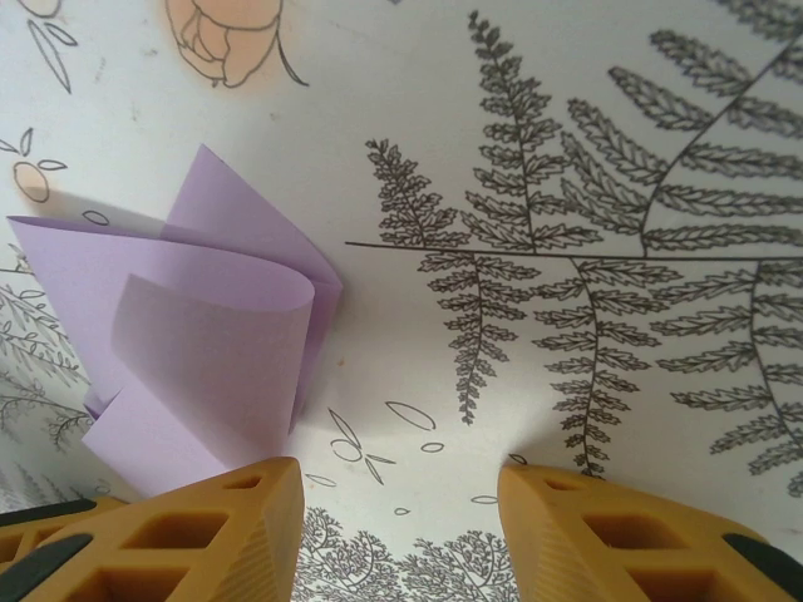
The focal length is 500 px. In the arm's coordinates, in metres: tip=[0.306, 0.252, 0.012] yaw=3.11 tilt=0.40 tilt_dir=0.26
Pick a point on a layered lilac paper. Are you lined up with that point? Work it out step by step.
Layered lilac paper: at (196, 325)
Going straight down, the gripper lands at: (413, 462)
Error right in the picture ≈ -0.041 m
Error up in the picture ≈ 0.027 m
Picture right, in the arm's axes = (cos(yaw), sin(yaw)) = (cos(3.11), sin(3.11)) = (-1.000, 0.032)
Picture up, in the arm's axes = (-sin(yaw), cos(yaw)) = (-0.032, -1.000)
Move = error right · picture right + error up · picture up = -0.041 · (-1.000, 0.032) + 0.027 · (-0.032, -1.000) = (0.040, -0.028) m
New position = tip + move = (0.306, 0.252) + (0.040, -0.028) = (0.346, 0.224) m
Distance to move = √(0.040² + (-0.028)²) = 0.049 m
Lined up (within 0.02 m)? 0.049 ≥ 0.02, so no
